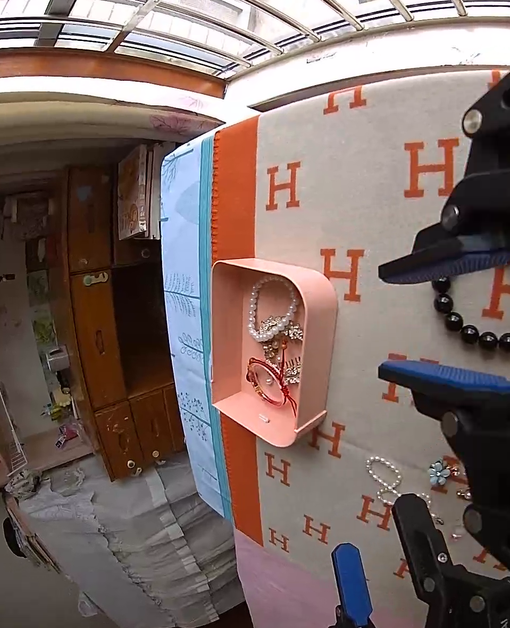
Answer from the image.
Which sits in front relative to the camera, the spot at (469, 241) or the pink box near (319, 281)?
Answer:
I'd say the spot at (469, 241).
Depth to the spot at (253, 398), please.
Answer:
Roughly 15.8 in.
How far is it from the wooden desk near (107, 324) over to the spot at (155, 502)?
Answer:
It comes to 31.0 in.
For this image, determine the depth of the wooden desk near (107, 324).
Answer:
Roughly 42.0 in from the viewpoint.
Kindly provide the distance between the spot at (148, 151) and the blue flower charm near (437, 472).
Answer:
Somewhere around 35.6 in.
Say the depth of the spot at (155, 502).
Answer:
I'd say 47.3 in.
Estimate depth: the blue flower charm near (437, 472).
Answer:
8.8 in from the camera.
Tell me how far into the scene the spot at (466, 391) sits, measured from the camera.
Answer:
Depth: 2.6 in.
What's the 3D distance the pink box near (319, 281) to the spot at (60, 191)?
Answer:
It's about 39.4 in.
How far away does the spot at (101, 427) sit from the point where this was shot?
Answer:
The depth is 43.0 in.
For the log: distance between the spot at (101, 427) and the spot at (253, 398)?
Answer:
Roughly 38.1 in in a straight line.
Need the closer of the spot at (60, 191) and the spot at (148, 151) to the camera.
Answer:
It looks like the spot at (148, 151) is nearer.
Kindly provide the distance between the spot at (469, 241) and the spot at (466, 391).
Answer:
My estimate is 1.5 in.
